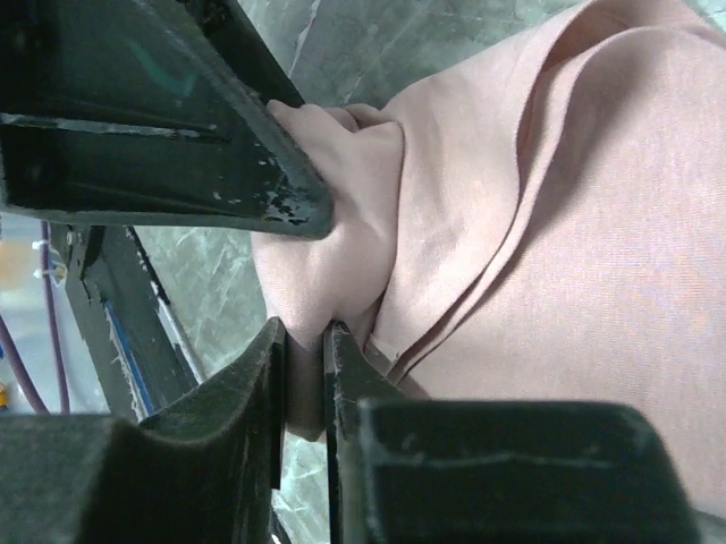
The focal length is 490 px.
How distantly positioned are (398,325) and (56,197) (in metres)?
0.10

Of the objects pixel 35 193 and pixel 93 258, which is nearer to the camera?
pixel 35 193

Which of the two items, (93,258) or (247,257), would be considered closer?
(247,257)

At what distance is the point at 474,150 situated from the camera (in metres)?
0.13

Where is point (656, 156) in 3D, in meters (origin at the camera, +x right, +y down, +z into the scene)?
(0.058, -0.023, 0.101)

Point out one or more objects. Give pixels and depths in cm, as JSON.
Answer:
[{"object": "pink-beige underwear", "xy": [580, 227], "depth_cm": 11.3}]

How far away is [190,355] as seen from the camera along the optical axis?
25.4 cm

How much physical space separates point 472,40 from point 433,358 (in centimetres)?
8.7

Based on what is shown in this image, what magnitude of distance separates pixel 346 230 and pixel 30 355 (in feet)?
1.79

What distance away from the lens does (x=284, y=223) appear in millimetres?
131

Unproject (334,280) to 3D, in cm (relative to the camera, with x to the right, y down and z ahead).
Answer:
(-0.8, 0.2, 13.7)

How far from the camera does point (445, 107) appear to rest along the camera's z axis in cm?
13.3

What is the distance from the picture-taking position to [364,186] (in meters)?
0.14

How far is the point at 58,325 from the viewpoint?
1.428 feet

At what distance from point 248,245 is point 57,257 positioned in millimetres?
321

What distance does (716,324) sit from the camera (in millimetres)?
96

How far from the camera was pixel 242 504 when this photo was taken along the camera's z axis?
0.211 feet

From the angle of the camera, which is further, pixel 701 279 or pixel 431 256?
pixel 431 256
